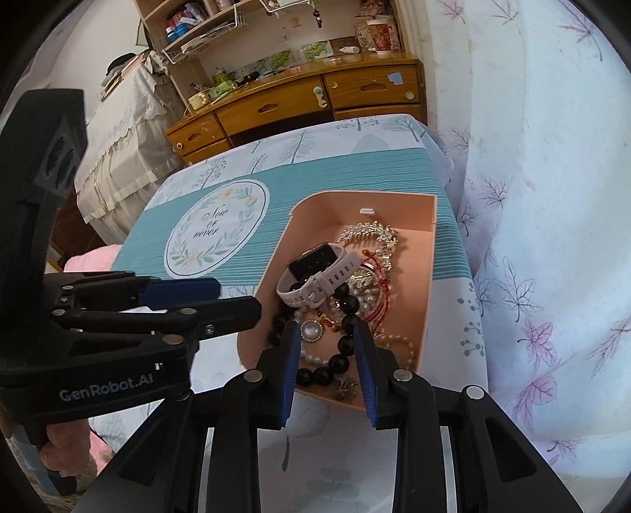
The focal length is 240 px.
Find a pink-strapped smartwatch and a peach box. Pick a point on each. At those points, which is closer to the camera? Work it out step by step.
Pink-strapped smartwatch: at (327, 273), depth ~ 17.3 cm
Peach box: at (318, 219), depth ~ 24.8 cm
Comparison: 17.3 < 24.8
Closer: pink-strapped smartwatch
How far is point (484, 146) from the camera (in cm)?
32.4
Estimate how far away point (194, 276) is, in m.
0.287
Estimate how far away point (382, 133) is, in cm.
36.7
